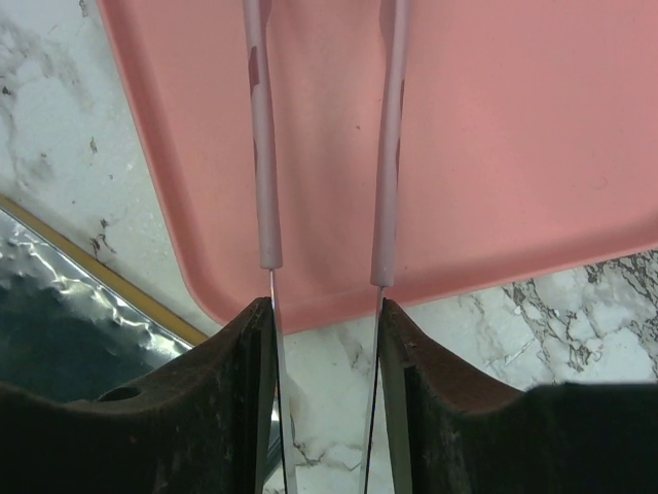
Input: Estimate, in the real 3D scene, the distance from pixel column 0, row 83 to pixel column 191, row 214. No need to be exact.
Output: 10 centimeters
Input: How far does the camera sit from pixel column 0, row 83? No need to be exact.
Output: 19 centimeters
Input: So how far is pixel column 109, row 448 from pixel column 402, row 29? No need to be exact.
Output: 17 centimeters
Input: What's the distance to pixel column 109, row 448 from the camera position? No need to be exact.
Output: 5 centimeters
